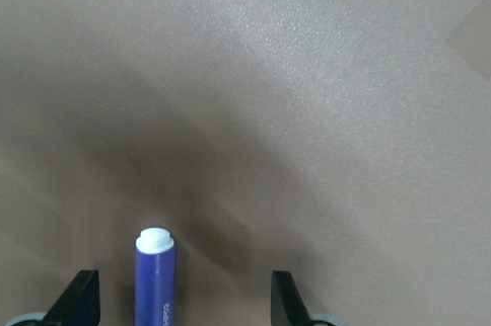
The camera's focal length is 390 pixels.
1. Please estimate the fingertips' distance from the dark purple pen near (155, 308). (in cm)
1.8 centimeters
